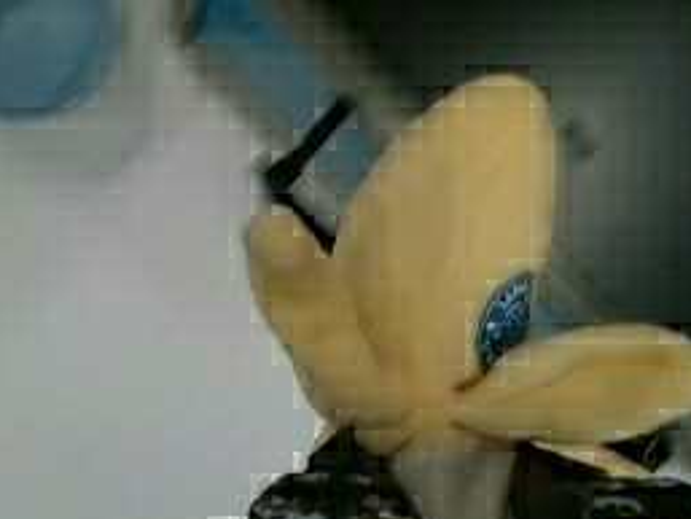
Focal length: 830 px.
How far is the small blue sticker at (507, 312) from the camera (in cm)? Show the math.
Physical size ≈ 2.0 cm
Edges: (490, 366), (521, 274)
Size in pixels = √((521 - 490)² + (366 - 274)²) = 97 px
Depth = focal length · physical size / size in pixels = 830 · 2.0 / 97 = 17.1 cm
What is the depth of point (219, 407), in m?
0.473
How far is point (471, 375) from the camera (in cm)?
17.3
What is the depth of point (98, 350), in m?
0.479
